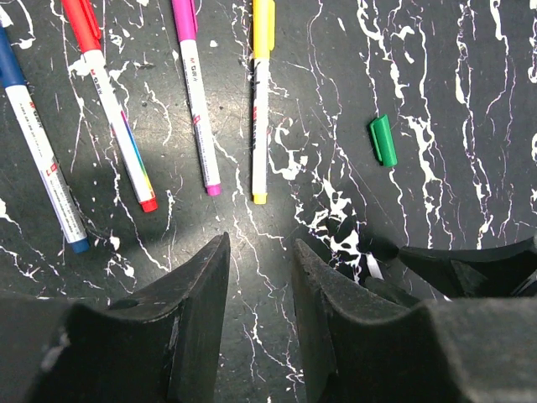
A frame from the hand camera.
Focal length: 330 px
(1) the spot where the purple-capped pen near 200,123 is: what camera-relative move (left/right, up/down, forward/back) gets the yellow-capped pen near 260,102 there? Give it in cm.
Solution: left: 3.9 / down: 1.7 / back: 1.2
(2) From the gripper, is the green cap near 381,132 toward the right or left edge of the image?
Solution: right
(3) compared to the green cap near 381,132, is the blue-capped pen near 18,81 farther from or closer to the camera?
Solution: closer
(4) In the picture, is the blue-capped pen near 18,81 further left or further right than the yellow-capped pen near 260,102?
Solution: left
